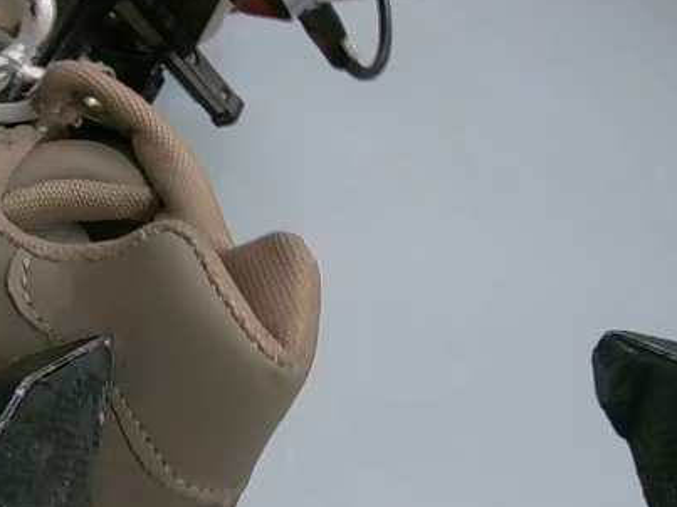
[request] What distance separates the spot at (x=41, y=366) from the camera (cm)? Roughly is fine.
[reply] approximately 8 cm
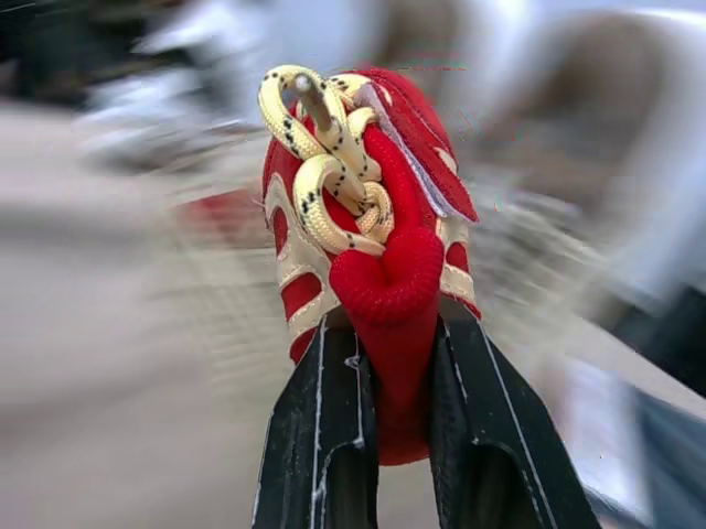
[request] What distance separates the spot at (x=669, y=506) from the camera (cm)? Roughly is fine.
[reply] approximately 32 cm
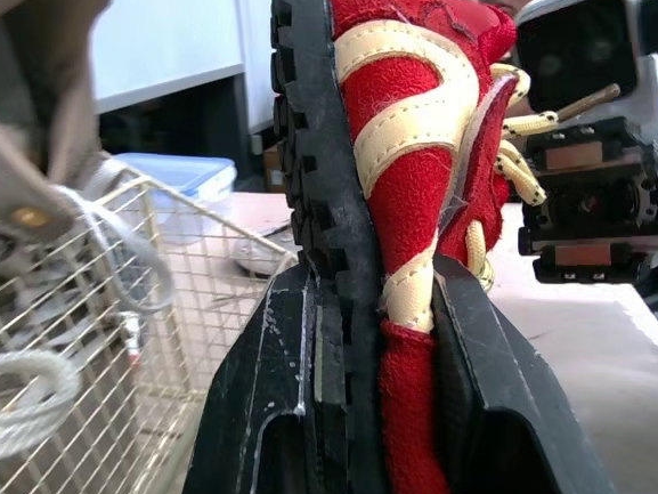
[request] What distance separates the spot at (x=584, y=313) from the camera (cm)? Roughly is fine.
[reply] approximately 41 cm
